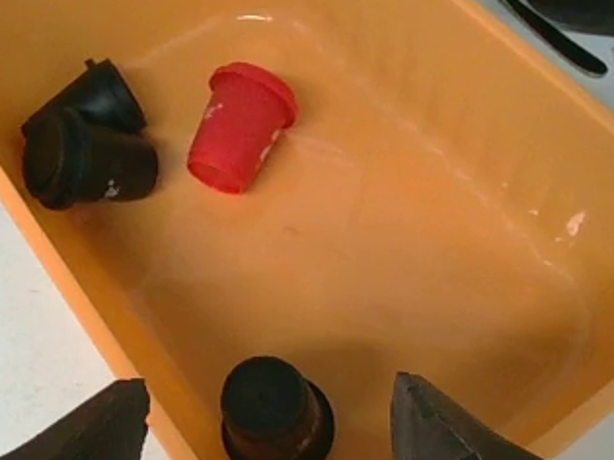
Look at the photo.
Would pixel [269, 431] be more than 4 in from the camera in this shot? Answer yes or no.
Yes.

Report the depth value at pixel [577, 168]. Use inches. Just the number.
9.7

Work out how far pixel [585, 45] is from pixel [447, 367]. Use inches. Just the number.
6.5

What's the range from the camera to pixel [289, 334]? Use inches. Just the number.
10.6

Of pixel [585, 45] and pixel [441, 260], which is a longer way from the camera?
pixel [585, 45]

